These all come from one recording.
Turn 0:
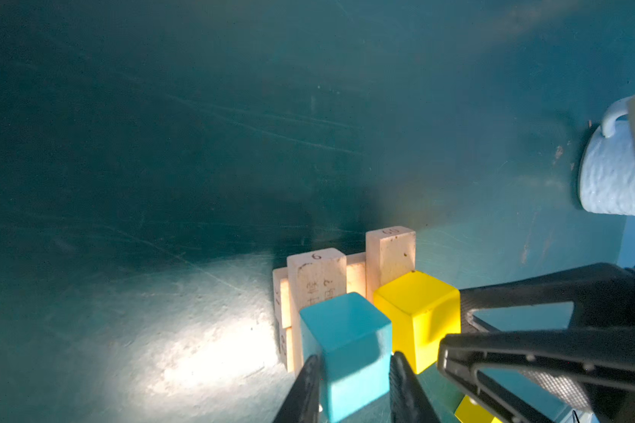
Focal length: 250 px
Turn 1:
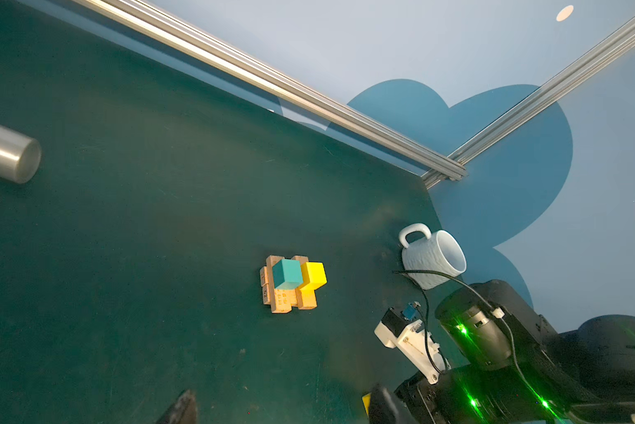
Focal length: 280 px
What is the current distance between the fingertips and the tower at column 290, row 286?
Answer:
Around 0.281 meters
